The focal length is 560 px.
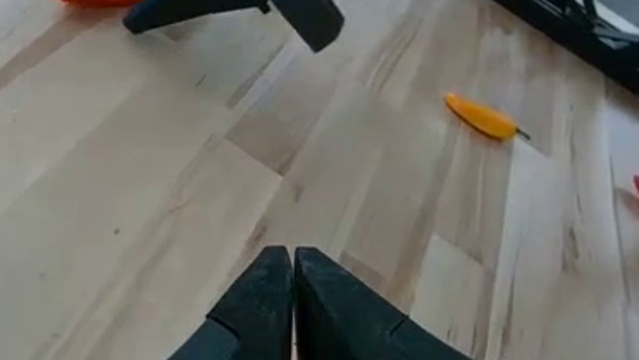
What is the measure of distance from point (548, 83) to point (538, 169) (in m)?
0.129

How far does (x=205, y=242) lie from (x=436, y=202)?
0.155m

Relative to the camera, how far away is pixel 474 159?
0.391 metres

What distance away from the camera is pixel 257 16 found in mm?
371

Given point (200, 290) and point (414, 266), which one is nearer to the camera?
point (200, 290)

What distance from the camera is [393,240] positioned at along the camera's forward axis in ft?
1.009

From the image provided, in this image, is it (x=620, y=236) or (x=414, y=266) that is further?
(x=620, y=236)

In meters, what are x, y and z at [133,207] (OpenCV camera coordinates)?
(-0.083, 0.012, 0.239)

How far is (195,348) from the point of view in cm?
6.4

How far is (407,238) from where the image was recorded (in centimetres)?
31.4

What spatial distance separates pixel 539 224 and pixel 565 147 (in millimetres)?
108

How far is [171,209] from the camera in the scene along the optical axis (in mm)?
248

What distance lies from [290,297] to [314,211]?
0.687ft

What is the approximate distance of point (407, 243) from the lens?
0.311 meters

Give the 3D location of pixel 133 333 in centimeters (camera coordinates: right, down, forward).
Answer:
(-7.2, 5.9, 20.7)

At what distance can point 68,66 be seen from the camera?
267 millimetres

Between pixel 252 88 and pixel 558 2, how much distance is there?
400 millimetres

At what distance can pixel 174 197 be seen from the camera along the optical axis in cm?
25.3

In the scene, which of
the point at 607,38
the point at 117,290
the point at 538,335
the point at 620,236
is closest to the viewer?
the point at 117,290

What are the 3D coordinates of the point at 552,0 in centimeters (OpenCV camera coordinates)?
(22.7, -17.7, 58.5)

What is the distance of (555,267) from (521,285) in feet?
0.130

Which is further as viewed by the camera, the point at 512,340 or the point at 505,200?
the point at 505,200

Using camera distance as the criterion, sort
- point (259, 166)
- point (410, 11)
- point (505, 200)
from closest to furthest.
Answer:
point (259, 166)
point (505, 200)
point (410, 11)
